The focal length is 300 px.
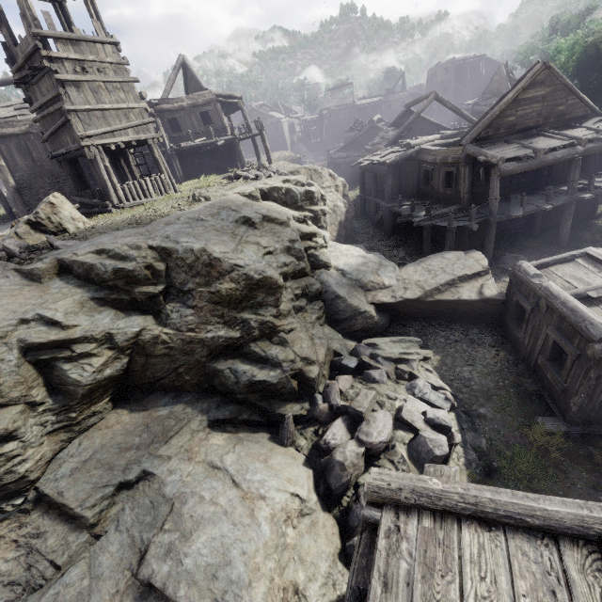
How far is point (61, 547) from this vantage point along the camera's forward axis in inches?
251

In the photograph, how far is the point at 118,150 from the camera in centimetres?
1634

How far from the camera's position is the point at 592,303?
340 inches

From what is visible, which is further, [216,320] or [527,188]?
[527,188]

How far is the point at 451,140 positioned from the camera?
2028cm

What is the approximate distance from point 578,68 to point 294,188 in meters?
26.5

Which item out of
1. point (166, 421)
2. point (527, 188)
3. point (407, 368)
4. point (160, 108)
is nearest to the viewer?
point (166, 421)

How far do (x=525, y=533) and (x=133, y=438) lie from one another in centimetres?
826

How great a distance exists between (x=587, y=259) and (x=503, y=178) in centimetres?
893

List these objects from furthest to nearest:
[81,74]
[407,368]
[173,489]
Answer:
[81,74] > [407,368] > [173,489]

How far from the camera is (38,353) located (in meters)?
6.77

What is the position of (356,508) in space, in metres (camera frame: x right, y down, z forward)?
(1.28, 4.75, 6.90)

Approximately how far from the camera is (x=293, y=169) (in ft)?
61.8

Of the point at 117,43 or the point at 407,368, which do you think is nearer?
the point at 407,368

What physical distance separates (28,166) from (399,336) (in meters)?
24.9

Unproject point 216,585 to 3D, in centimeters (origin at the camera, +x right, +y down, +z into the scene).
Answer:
(-150, 508, 538)

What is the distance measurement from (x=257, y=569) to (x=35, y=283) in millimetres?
8209

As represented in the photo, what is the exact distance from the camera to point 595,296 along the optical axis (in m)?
8.54

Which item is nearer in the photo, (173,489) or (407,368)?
(173,489)

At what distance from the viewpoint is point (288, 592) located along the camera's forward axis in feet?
18.4

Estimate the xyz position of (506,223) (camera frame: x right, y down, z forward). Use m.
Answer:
(12.35, -4.66, 18.09)

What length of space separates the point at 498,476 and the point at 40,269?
12.7 m

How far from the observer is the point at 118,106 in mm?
13516
